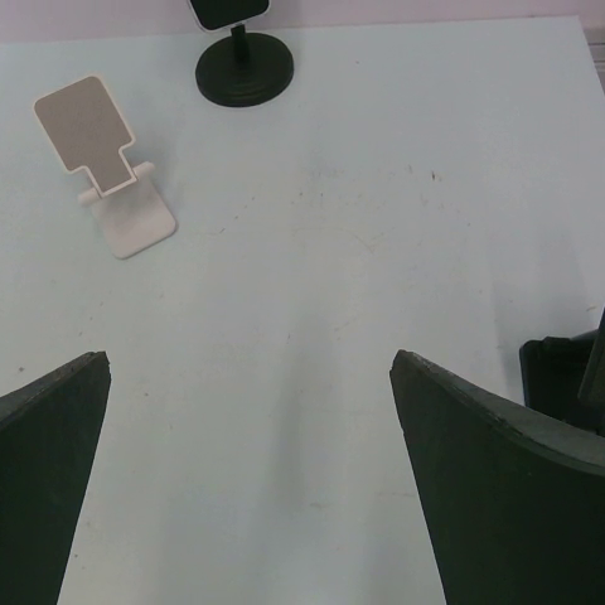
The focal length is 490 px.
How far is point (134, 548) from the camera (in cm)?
34.1
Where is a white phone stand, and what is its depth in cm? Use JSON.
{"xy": [80, 116], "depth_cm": 40.5}
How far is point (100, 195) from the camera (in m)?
0.411
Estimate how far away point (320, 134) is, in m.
0.501
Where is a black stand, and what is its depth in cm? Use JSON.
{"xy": [245, 69], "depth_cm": 54.3}
